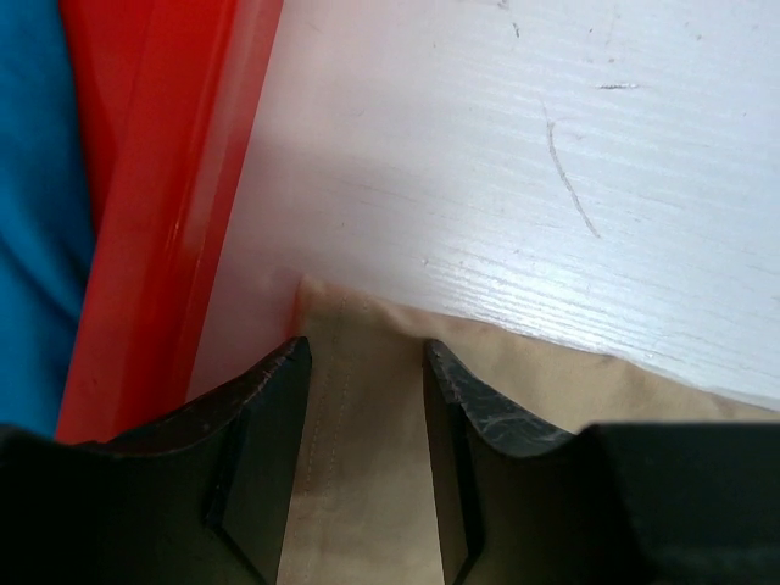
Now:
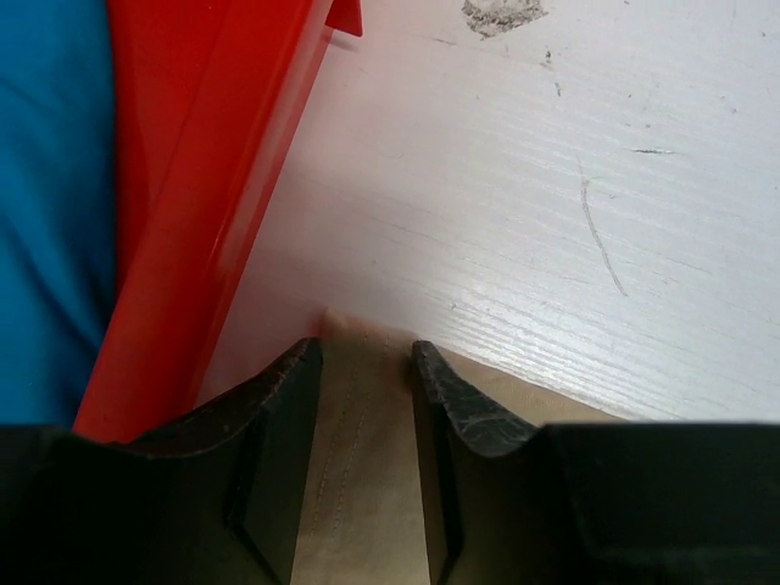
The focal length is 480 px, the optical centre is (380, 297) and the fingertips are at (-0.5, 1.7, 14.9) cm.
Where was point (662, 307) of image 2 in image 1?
[636, 246]
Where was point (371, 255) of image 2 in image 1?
[340, 217]
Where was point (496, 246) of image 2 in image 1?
[465, 198]
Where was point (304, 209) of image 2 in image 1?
[271, 175]
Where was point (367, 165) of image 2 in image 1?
[329, 125]
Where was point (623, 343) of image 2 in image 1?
[599, 284]
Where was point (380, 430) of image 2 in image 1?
[367, 390]
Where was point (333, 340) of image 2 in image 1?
[311, 305]
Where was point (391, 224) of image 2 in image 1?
[358, 185]
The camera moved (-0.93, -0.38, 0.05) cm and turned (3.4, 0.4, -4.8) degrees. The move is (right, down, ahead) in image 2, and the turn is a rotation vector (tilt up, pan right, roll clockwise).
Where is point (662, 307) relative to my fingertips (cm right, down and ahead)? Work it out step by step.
In image 1: (636, 246)
Lens distortion: small
Corrected for the turn = (636, 246) rotated by (-3.4, -0.4, 4.8) degrees = (633, 296)
Disparity in x = 633 - 662 = -29 px
Pixels from centre = 633 - 380 = 253 px
Depth = (focal length * move right - pixels from centre * move ahead) / disparity = (480 * (-0.93) - 253 * 0.05) / (-29) = (-446.4 - 12.65) / (-29) = -459.05 / (-29) = 15.8 cm
Right of the camera = (x - centre x) * depth / focal length = (662 - 380) * 15.8 / 480 = 9.3 cm
Down from the camera = (y - centre y) * depth / focal length = (307 - 297) * 15.8 / 480 = 0.3 cm
Offset = (right, down, depth) - fingertips = (9.3, 0.3, 15.8) - (-0.5, 1.7, 14.9) = (9.8, -1.4, 0.9) cm
Between the fingers? no
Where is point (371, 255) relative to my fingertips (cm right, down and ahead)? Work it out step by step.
In image 1: (340, 217)
Lens distortion: small
Corrected for the turn = (340, 217) rotated by (-3.4, -0.4, 4.8) degrees = (343, 243)
Disparity in x = 343 - 371 = -28 px
Pixels from centre = 343 - 380 = -37 px
Depth = (focal length * move right - pixels from centre * move ahead) / disparity = (480 * (-0.93) - (-37) * 0.05) / (-28) = (-446.4 - (-1.85)) / (-28) = -444.55 / (-28) = 15.9 cm
Right of the camera = (x - centre x) * depth / focal length = (371 - 380) * 15.9 / 480 = -0.3 cm
Down from the camera = (y - centre y) * depth / focal length = (255 - 297) * 15.9 / 480 = -1.4 cm
Offset = (right, down, depth) - fingertips = (-0.3, -1.4, 15.9) - (-0.5, 1.7, 14.9) = (0.2, -3.1, 1.0) cm
Between the fingers? no
